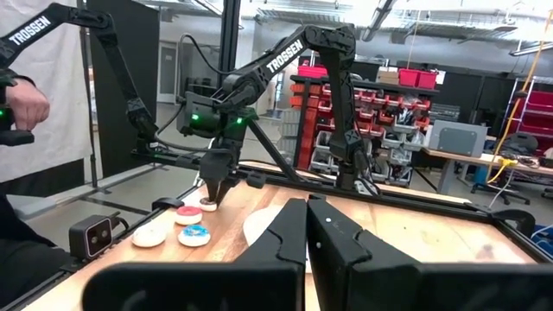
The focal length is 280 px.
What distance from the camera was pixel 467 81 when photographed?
11.336 ft

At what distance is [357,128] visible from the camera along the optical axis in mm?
748

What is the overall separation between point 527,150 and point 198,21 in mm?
4821

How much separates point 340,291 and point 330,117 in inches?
96.20

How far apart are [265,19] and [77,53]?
10.432 ft

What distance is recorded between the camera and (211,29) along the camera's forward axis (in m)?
4.482

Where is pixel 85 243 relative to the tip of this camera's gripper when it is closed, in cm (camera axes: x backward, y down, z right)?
(-25.8, 9.6, -26.4)

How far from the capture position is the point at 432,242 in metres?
0.546

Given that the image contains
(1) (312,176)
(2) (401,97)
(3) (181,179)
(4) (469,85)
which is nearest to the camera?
(1) (312,176)

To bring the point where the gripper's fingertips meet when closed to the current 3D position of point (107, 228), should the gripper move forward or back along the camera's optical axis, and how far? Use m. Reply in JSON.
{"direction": "forward", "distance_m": 0.292}

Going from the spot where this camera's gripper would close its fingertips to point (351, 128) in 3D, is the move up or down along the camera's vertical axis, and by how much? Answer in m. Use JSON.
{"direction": "up", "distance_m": 0.090}

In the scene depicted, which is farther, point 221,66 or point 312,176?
point 312,176

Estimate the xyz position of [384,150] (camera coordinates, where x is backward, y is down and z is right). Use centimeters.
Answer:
(-218.2, -4.8, 83.6)

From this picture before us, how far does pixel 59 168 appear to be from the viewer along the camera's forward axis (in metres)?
2.201

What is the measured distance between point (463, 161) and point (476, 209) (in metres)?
1.516

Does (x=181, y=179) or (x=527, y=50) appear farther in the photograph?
(x=527, y=50)

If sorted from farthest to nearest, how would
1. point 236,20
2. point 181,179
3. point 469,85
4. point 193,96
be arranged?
1. point 469,85
2. point 181,179
3. point 236,20
4. point 193,96

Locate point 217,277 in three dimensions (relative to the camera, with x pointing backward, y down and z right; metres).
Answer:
(-0.034, 0.015, -0.007)

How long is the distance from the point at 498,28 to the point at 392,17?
1379mm

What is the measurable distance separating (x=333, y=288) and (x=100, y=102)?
2823 millimetres

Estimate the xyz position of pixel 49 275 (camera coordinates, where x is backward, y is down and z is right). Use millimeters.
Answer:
(-372, 159, -306)

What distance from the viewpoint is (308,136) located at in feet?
8.238

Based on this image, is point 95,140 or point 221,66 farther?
point 95,140

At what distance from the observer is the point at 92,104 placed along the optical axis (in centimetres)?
233.5

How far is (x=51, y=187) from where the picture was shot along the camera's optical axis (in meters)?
2.172

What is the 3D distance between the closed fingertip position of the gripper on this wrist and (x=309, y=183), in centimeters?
64.4

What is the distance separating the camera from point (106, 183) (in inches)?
100.81
